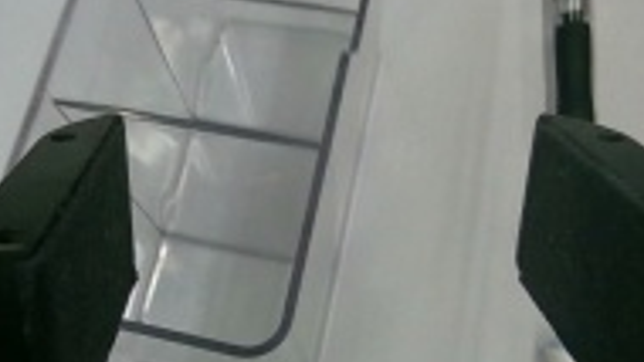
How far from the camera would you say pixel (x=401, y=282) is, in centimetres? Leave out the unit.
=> 23.6
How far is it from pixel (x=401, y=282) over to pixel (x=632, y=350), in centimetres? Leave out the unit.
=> 15.3
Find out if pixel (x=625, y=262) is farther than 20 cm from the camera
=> No.
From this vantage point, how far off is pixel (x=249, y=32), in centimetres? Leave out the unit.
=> 27.1
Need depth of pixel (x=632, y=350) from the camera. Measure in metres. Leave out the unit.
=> 0.084
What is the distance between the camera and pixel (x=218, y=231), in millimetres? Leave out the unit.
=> 245
